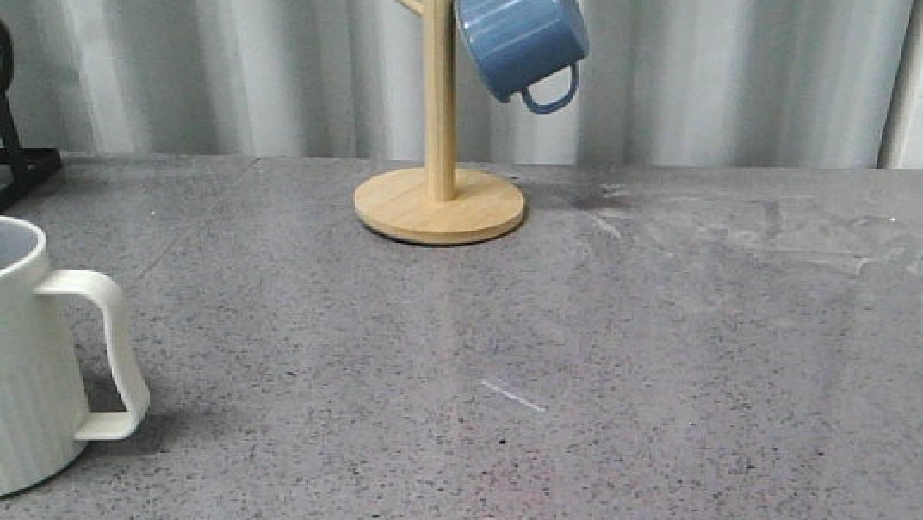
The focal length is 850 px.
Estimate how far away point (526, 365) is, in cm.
45.3
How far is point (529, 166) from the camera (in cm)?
74.3
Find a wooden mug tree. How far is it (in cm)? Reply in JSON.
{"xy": [434, 202], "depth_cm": 61.8}
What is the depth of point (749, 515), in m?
0.35
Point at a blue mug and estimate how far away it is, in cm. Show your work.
Location: (522, 28)
Opposite edges: (479, 67), (583, 20)
Apparent span = √((583 - 479)² + (67 - 20)²) = 114 px
True span ≈ 7.4 cm
Distance from the camera = focal length × true span / apparent span = 850 × 7.4 / 114 = 55.2 cm
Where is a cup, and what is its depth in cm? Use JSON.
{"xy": [47, 426], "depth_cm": 35.1}
